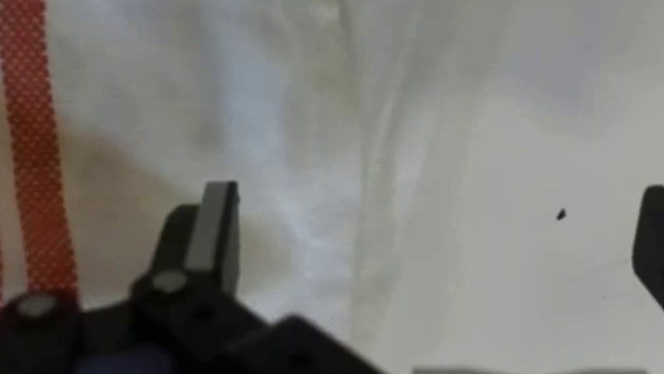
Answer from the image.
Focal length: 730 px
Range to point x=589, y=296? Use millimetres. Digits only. 221
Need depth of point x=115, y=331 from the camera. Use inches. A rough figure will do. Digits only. 4
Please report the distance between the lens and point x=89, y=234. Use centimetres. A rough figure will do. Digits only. 17
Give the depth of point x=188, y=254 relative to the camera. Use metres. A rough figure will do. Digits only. 0.13
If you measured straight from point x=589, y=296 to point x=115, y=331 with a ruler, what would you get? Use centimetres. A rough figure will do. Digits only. 15
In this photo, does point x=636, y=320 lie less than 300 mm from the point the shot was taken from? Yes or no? Yes
